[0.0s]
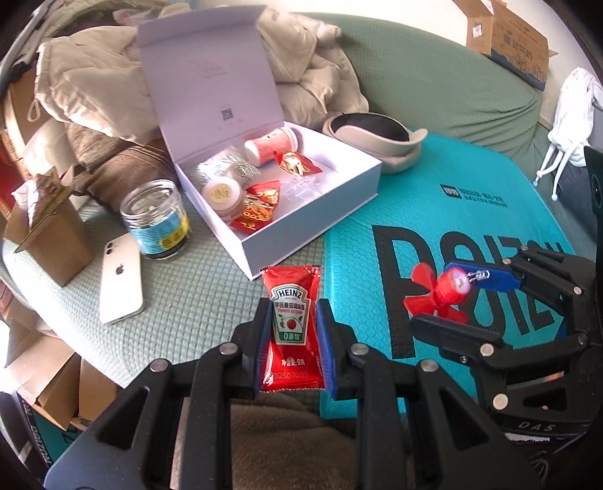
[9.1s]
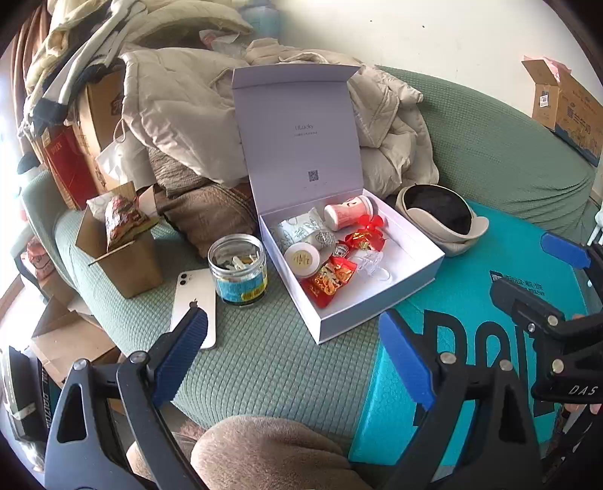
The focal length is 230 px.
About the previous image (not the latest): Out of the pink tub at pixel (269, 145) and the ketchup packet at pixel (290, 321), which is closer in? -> the ketchup packet
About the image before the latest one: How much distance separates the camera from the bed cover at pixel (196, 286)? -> 23.9 centimeters
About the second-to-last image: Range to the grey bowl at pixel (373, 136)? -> 29.5 centimeters
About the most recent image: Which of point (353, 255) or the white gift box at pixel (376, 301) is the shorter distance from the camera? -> the white gift box at pixel (376, 301)
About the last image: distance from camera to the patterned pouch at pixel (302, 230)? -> 37.2 centimeters
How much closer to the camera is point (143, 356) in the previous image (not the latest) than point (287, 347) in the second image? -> 9.0 centimeters
